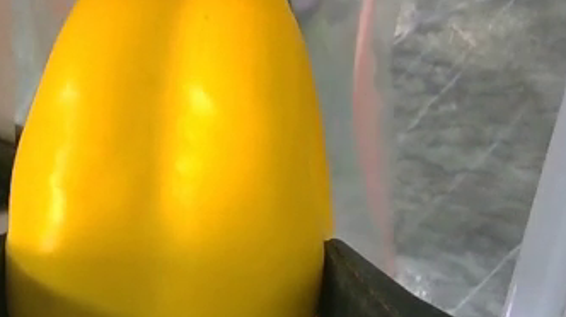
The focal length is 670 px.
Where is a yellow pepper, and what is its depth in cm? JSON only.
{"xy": [169, 198], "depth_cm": 12.0}
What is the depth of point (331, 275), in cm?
12.8
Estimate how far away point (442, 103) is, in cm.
31.6
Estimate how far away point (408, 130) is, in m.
0.326
